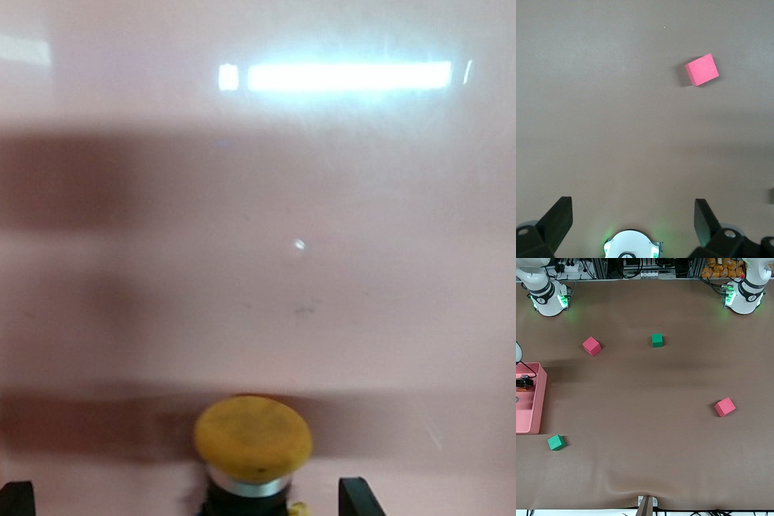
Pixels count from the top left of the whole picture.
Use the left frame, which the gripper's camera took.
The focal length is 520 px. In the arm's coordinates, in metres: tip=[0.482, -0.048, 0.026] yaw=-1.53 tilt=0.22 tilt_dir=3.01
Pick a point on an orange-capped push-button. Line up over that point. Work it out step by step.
Orange-capped push-button: pixel (249, 495)
Where the gripper would land: (195, 433)
Error right in the picture ≈ 0.020 m
Error up in the picture ≈ -0.003 m
Picture right, in the arm's axes = (cos(yaw), sin(yaw)) = (cos(-1.53), sin(-1.53)) = (0.041, -0.999)
Picture up, in the arm's axes = (-sin(yaw), cos(yaw)) = (0.999, 0.041)
Move = error right × picture right + error up × picture up = 0.020 × (0.041, -0.999) + (-0.003) × (0.999, 0.041) = (-0.002, -0.020) m
Target = tip + move = (0.482, -0.048) + (-0.002, -0.020) = (0.480, -0.068) m
Length of the move = √((-0.002)² + (-0.020)²) = 0.02010 m
Already lined up (within 0.02 m)? 0.02010 ≥ 0.02, so no
